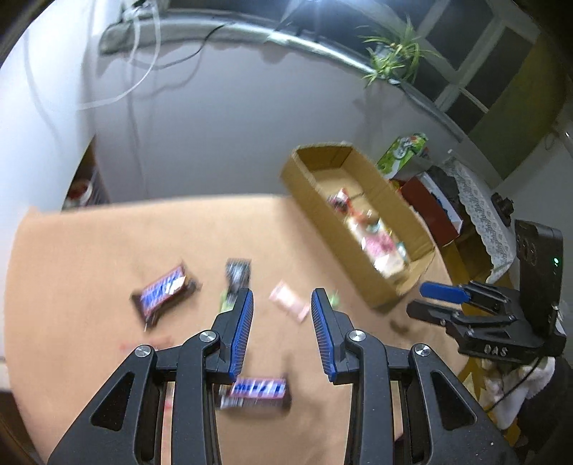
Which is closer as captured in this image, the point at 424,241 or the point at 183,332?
the point at 183,332

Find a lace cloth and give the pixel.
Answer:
(476, 211)

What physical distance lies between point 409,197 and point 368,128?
0.328 m

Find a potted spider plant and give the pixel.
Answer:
[394, 54]

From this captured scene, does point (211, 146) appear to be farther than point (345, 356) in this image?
Yes

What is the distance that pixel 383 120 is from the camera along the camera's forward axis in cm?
68.2

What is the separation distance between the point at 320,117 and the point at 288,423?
0.762m

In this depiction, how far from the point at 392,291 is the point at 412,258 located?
0.165 meters

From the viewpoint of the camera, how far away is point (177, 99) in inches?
17.88

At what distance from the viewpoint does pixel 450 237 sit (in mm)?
693

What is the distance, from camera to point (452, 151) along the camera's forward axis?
2.784 feet

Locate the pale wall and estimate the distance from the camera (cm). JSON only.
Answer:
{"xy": [233, 136], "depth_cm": 62.3}

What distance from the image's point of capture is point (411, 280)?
27.2cm

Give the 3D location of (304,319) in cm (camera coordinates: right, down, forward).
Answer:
(2.6, 9.7, 25.0)

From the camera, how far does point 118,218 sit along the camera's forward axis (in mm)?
225

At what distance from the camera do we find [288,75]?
48.0 cm

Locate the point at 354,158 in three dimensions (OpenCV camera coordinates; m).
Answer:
(0.142, -0.157, 0.402)

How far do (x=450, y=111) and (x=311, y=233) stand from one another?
2228mm

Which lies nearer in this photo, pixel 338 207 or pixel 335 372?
pixel 335 372

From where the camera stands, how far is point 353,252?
26.8 centimetres
